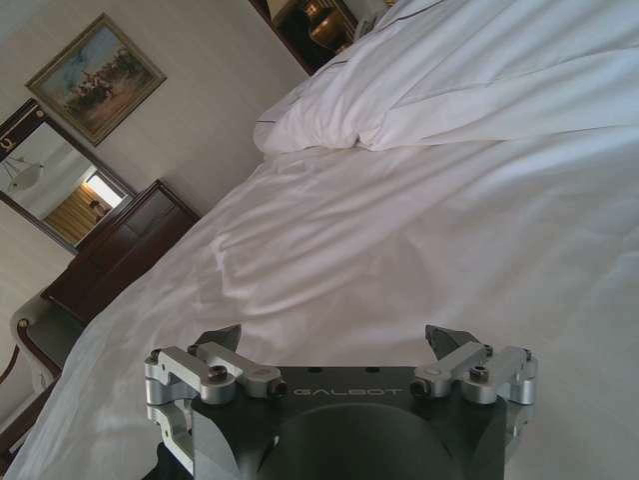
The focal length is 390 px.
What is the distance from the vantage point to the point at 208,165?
339.1 cm

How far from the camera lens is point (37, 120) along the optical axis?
2.910 m

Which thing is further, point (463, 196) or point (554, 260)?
point (463, 196)

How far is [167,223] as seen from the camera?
115.69 inches

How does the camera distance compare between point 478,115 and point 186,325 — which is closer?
point 478,115

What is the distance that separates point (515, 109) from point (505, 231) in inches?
4.76

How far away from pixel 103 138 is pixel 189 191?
77.0 centimetres

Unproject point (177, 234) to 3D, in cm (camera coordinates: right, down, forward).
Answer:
(-105.4, -6.8, 297.6)

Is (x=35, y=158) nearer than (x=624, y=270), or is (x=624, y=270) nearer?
(x=624, y=270)

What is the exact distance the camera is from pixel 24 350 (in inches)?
100.71

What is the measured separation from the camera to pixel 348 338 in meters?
0.332

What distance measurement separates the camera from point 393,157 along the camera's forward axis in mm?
547

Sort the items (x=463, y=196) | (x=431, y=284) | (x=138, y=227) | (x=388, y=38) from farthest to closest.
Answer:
1. (x=138, y=227)
2. (x=388, y=38)
3. (x=463, y=196)
4. (x=431, y=284)

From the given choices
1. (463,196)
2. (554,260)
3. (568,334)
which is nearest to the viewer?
(568,334)

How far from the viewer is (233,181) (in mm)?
3473

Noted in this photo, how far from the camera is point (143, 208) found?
9.429 ft

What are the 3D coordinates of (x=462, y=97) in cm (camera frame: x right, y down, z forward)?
(14.5, -14.4, 38.4)

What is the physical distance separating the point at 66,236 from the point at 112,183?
0.560m

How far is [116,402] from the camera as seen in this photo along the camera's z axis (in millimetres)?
626

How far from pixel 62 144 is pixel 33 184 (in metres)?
0.379

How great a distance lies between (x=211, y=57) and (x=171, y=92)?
1.463 ft

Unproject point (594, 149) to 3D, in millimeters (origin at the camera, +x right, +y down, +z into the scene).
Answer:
(197, -67, 275)

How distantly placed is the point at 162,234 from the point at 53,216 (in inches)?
36.85
